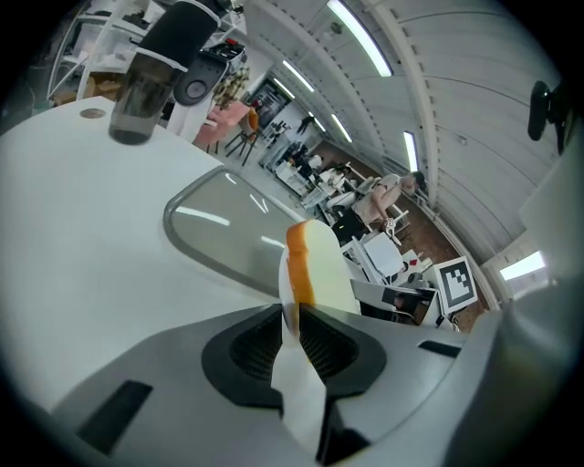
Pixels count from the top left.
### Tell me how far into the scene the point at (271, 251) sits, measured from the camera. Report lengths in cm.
Estimated at 24.6 centimetres.

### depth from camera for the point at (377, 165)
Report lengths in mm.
I'd estimate 3992 millimetres.

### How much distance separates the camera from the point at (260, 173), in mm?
Somewhere near 2772 millimetres.

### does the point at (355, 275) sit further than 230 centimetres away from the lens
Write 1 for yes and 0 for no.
0

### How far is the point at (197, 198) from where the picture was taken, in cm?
That's 18.0 centimetres.

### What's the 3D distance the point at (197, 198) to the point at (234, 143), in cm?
The distance is about 333.4 centimetres.

